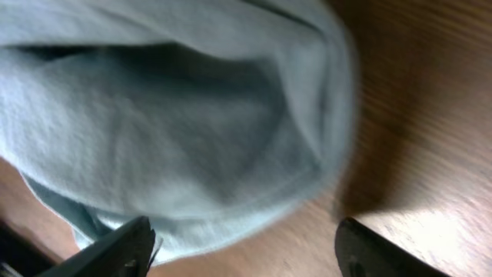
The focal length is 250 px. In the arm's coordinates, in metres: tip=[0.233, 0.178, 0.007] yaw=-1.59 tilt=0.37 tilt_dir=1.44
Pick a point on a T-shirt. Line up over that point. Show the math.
T-shirt: pixel (177, 122)
Spot straight below the gripper: (251, 213)
Error right in the image ≈ -0.029 m
Error up in the image ≈ 0.037 m
Image right, in the arm's axes = (cos(yaw), sin(yaw)) = (cos(-1.59), sin(-1.59)) = (-0.019, -1.000)
Image up, in the arm's axes = (-sin(yaw), cos(yaw)) = (1.000, -0.019)
Move = error right * image right + error up * image up = -0.029 * (-0.019, -1.000) + 0.037 * (1.000, -0.019) = (0.038, 0.028) m
New position = tip + move = (0.233, 0.178) + (0.038, 0.028) = (0.271, 0.206) m
Length of the move = sqrt(0.038^2 + 0.028^2) = 0.047 m
Lined up to begin with (within 0.02 m)? 0.047 >= 0.02, so no
